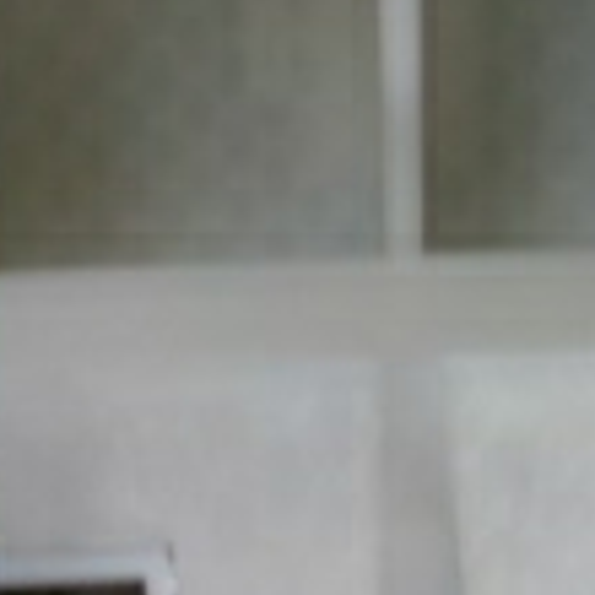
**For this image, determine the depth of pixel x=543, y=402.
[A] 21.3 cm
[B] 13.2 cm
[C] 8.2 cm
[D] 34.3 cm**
C

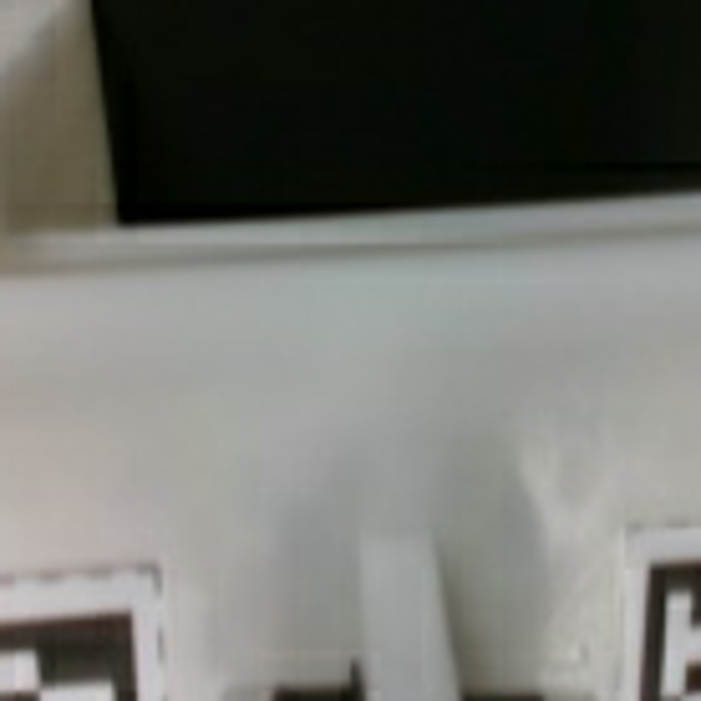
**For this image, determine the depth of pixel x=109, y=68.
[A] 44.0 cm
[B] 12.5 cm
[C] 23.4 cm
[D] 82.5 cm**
B

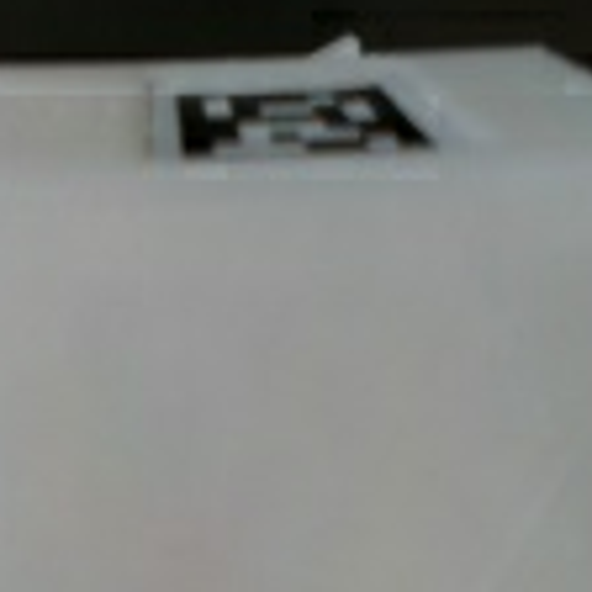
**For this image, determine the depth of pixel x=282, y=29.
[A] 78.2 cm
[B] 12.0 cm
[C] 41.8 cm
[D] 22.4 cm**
D

